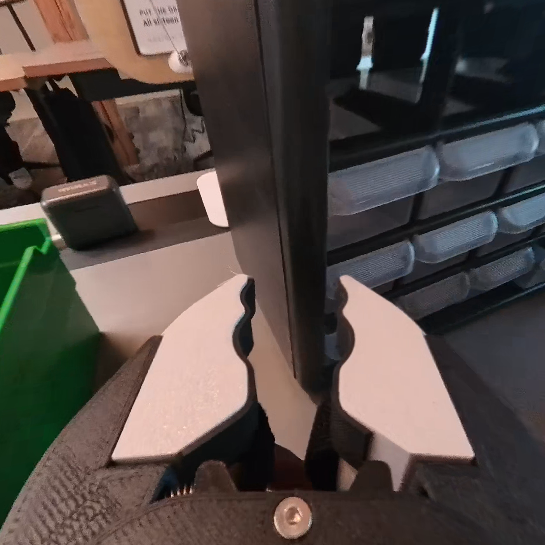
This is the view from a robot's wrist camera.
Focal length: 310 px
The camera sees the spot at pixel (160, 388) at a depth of 76 mm.
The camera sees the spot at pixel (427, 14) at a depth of 160 mm.
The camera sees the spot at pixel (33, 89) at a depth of 1456 mm.
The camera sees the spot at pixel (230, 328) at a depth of 95 mm.
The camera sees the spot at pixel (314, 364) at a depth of 181 mm.
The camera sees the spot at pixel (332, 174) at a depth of 122 mm.
